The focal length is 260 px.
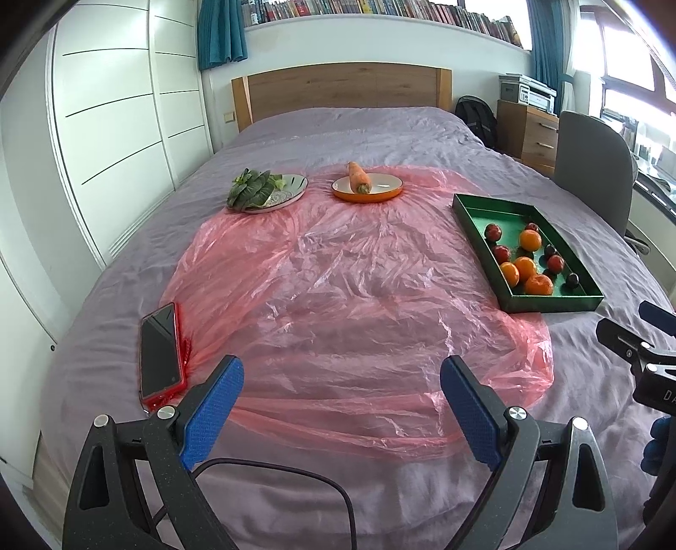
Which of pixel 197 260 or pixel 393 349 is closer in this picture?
pixel 393 349

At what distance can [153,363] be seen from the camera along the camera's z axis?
269mm

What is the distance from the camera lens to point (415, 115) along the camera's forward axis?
1.26 m

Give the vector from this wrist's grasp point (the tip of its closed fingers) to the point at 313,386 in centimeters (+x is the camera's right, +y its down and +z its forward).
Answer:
(-2.5, 6.3, 11.1)

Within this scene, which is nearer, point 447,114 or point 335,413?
point 335,413

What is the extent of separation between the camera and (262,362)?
26.5cm

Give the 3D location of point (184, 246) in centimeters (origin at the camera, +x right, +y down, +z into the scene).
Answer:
(-31.1, -8.0, 45.2)

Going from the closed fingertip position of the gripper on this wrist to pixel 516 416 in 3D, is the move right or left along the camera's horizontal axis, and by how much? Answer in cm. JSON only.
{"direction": "right", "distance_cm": 5.8}

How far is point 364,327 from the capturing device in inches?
11.48

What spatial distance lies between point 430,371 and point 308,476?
15.5 cm

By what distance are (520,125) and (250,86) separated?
192.5 centimetres

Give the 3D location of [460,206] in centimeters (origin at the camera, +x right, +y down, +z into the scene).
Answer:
(23.6, -15.4, 44.9)

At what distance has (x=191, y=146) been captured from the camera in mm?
1332

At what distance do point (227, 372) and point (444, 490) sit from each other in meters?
0.20

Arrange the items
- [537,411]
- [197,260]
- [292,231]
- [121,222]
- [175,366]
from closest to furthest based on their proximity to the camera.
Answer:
[537,411], [175,366], [197,260], [292,231], [121,222]

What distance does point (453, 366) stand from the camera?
0.10 metres

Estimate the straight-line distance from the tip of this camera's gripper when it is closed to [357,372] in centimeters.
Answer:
13.1

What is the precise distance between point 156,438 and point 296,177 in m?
0.69

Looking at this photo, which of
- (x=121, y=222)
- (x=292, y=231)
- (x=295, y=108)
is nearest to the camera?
(x=292, y=231)

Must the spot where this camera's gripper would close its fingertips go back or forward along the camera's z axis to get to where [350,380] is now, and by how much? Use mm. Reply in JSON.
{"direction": "forward", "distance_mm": 113}

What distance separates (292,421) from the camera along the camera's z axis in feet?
0.70

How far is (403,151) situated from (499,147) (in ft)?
4.33

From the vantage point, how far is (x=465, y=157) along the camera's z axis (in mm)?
866

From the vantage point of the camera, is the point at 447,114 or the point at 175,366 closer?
the point at 175,366

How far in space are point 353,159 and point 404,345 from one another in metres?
0.71

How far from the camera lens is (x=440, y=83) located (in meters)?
1.32

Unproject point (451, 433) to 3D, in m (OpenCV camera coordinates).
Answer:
(0.101, 0.133, 0.191)
